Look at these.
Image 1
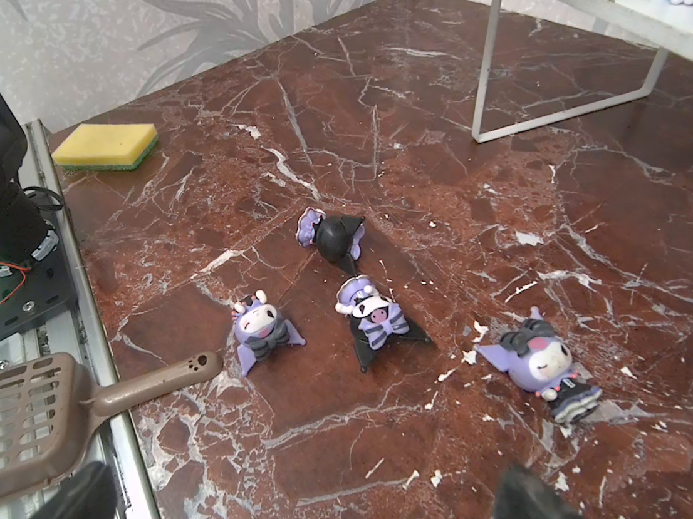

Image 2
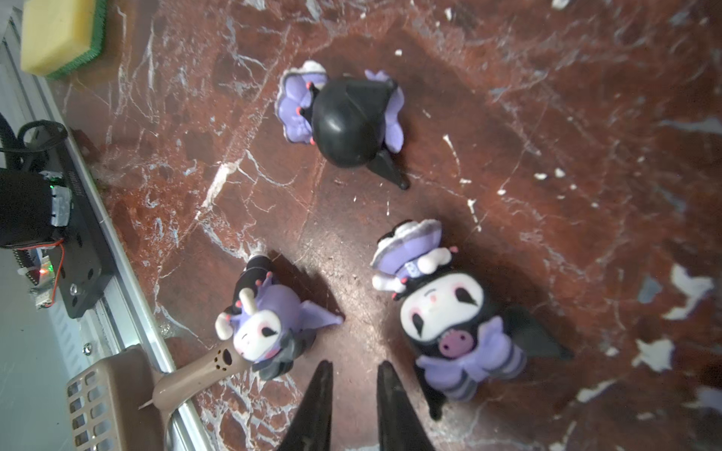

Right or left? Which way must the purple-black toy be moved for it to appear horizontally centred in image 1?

Left

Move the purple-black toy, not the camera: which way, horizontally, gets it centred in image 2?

Left

